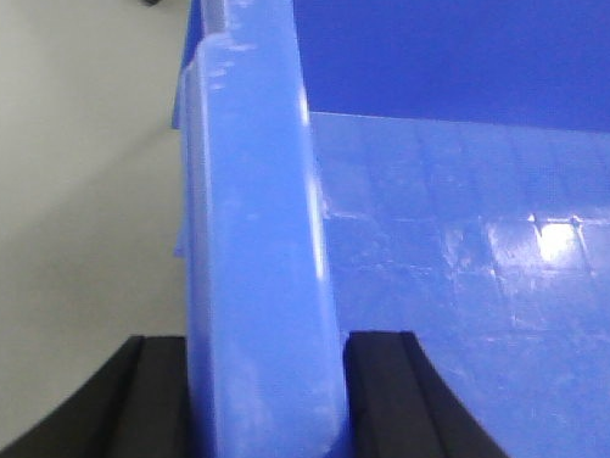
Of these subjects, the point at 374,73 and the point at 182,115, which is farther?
the point at 374,73

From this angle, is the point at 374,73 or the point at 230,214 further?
the point at 374,73

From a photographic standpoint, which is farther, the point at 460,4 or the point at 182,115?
the point at 460,4

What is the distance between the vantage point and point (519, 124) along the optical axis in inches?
14.14

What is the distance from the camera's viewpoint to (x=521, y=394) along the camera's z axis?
0.29m

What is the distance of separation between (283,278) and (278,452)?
2.6 cm

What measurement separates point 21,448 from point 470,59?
0.28m

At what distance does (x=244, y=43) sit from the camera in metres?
0.12

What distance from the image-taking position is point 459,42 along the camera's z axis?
0.28 m

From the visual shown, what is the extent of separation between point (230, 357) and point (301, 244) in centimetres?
2.3

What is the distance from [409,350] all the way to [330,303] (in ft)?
0.05

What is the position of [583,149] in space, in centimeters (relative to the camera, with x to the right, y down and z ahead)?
(16.3, -4.7, 36.8)

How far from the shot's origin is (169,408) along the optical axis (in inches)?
3.42

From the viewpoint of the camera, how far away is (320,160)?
31.3 centimetres

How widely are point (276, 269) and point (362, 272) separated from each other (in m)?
0.20

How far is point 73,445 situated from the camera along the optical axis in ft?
0.25

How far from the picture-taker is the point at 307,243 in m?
0.10

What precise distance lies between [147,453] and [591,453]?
0.28m

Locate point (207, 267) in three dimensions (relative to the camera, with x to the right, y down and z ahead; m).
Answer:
(-0.016, 0.006, 0.099)

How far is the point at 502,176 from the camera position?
34.2 cm

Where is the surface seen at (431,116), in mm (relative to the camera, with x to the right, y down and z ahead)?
(70, -63, 340)
